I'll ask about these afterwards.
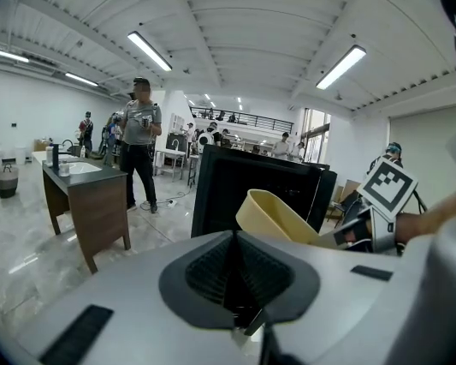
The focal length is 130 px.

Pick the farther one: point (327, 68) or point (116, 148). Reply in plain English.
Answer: Between point (327, 68) and point (116, 148), the greater distance from the camera belongs to point (116, 148).
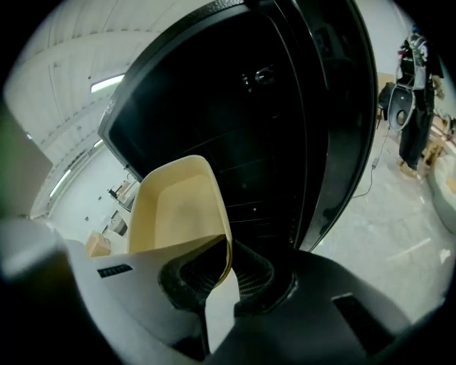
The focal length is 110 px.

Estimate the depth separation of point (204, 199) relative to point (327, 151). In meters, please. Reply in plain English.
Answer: Relative to point (327, 151), point (204, 199) is further back by 0.06 meters.
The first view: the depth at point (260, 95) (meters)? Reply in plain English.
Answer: The distance between the lens and point (260, 95) is 2.78 meters.
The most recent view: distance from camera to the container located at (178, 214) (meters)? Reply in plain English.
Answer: From the look of it, the container located at (178, 214) is 0.15 meters from the camera.
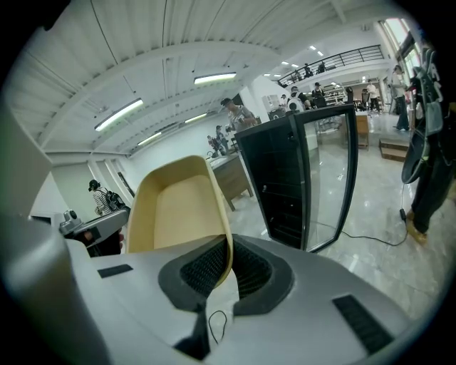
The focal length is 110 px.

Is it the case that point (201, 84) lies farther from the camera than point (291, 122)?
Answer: Yes.
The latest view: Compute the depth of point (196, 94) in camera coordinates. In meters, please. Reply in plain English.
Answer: The photo places point (196, 94) at a depth of 2.83 meters.
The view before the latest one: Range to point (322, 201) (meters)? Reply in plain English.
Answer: The estimated depth of point (322, 201) from the camera is 0.14 meters.
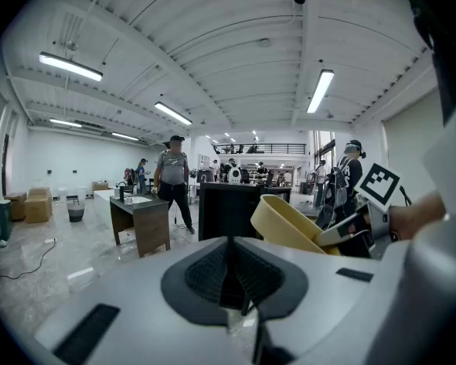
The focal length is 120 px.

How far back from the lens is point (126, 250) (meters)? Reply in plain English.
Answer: The range from the camera to point (126, 250) is 1.21 meters.
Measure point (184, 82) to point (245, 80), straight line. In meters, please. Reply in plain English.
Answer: From point (184, 82) to point (245, 80) it is 1.11 meters.
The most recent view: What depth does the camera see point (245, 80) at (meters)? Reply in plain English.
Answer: Measured from the camera, point (245, 80) is 1.75 meters away.
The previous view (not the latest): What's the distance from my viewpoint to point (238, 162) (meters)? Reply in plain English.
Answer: Point (238, 162) is at a depth of 1.54 meters.
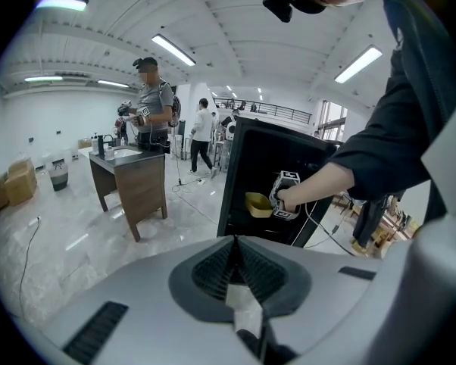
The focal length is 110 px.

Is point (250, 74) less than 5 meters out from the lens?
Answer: Yes.
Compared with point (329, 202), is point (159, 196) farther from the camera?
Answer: Yes.
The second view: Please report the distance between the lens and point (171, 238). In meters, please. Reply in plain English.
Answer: Relative to the camera, point (171, 238) sits at a depth of 0.13 meters.
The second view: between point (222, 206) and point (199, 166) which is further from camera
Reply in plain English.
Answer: Of point (222, 206) and point (199, 166), the more distant from the viewpoint is point (199, 166).
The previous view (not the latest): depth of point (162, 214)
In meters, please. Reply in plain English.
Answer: The camera sees point (162, 214) at a depth of 1.27 meters.
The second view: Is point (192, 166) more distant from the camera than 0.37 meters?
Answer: No.
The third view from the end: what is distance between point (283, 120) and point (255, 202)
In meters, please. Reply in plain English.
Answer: The actual distance between point (283, 120) and point (255, 202) is close to 1.39 meters.
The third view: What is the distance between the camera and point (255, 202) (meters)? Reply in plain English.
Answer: Point (255, 202) lies at roughly 1.64 meters from the camera.
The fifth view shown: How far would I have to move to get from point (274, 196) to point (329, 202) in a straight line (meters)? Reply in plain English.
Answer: The distance separating point (274, 196) and point (329, 202) is roughly 0.22 meters.
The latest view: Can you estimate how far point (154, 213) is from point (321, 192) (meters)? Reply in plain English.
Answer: The straight-line distance between point (321, 192) and point (154, 213) is 1.57 meters.
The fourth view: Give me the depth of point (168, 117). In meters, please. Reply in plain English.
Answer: Looking through the camera, point (168, 117) is about 3.18 meters away.
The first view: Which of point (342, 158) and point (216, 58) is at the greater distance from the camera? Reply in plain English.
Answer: Of point (342, 158) and point (216, 58), the one sitting further away is point (342, 158).
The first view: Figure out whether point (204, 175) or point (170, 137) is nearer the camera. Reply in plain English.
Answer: Between point (170, 137) and point (204, 175), the lens is nearest to point (204, 175).
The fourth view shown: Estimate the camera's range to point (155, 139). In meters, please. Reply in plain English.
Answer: Seen from the camera, point (155, 139) lies at a depth of 4.54 meters.
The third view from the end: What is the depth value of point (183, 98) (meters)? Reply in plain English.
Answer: Point (183, 98) appears at a camera distance of 2.69 meters.
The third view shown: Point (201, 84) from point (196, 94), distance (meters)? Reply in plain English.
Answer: Between point (201, 84) and point (196, 94), the distance is 0.36 meters.
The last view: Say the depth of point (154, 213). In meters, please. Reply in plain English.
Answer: From the lens, point (154, 213) is about 1.25 meters away.
